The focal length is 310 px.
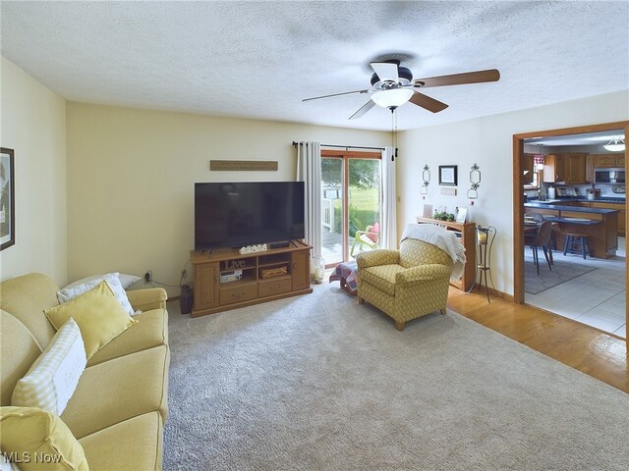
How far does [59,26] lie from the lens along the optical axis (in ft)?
5.74

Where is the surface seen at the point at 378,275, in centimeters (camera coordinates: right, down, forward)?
(73, 45, 346)

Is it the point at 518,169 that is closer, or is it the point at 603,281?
the point at 518,169

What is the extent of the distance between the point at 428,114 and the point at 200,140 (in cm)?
295

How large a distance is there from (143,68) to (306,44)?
4.33ft

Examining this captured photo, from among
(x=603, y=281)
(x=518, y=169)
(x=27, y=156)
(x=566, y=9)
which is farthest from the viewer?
(x=603, y=281)

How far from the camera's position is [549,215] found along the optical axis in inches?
259

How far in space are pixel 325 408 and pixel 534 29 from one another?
271 centimetres

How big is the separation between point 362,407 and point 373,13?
240cm

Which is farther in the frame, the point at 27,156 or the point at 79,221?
the point at 79,221

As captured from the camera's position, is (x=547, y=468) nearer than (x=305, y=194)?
Yes

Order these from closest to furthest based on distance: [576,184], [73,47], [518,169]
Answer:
[73,47] → [518,169] → [576,184]

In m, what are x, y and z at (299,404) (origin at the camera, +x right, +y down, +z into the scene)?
(-0.11, 1.18, 2.13)

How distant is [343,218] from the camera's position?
5.37 metres

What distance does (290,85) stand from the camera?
2814 mm

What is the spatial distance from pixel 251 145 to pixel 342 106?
1.43 metres

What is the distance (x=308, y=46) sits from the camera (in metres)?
2.01

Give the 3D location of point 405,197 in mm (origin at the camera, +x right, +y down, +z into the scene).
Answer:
(1642, -683, 5535)

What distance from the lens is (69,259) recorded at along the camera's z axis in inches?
134

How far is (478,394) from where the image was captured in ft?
7.26

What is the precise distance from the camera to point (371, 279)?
357 centimetres

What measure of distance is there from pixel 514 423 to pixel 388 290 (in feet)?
5.04

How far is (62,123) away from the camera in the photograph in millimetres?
3195
